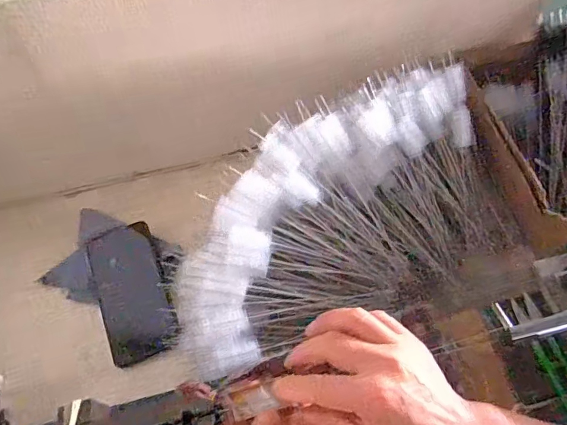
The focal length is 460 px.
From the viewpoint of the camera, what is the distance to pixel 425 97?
1.661ft

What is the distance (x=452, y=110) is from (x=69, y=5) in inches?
16.31

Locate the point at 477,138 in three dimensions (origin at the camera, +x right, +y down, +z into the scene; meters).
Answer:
(0.232, -0.089, 0.534)

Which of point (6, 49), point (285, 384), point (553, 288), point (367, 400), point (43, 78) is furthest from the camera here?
point (43, 78)

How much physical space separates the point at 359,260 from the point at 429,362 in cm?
17.5

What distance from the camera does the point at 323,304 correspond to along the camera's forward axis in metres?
0.475

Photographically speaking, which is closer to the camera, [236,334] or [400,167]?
[236,334]

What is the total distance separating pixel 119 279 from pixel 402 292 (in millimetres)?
331

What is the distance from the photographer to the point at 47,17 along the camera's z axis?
0.465m

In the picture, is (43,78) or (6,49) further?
(43,78)

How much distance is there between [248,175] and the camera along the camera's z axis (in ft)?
1.408

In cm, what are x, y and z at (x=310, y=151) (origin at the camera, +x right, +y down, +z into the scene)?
(2.7, -6.0, 45.0)

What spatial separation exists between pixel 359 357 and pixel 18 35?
451 mm

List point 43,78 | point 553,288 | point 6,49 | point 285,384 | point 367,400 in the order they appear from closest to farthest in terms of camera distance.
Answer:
point 367,400, point 285,384, point 553,288, point 6,49, point 43,78

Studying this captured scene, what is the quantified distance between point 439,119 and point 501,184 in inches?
4.22

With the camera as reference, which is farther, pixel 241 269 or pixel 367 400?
pixel 241 269

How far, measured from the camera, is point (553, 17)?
558 mm

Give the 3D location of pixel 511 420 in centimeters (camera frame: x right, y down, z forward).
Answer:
(15.3, 14.0, 29.7)

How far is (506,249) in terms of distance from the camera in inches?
20.23

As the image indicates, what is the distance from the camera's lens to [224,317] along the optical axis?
0.436 meters

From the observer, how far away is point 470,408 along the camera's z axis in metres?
0.297

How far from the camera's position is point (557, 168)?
53.6 centimetres

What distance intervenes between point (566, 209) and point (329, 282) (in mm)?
305
